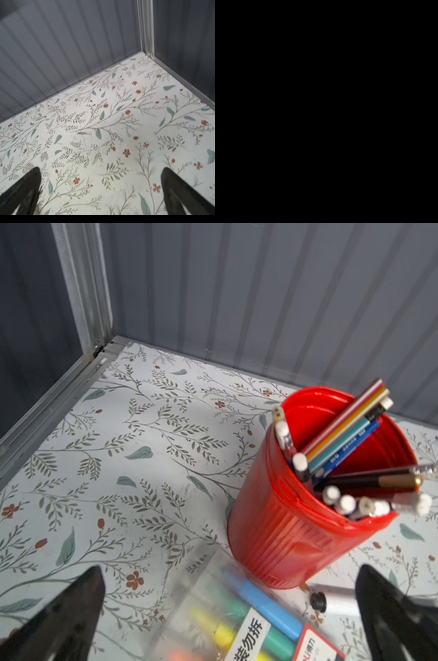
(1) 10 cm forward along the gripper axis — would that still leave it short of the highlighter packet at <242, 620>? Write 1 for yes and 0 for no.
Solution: 0
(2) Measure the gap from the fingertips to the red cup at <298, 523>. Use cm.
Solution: Around 8.2 cm, I'd say.
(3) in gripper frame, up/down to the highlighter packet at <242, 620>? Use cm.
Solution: Go 13.7 cm down.
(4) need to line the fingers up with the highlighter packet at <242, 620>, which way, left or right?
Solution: For the highlighter packet at <242, 620>, it's right.
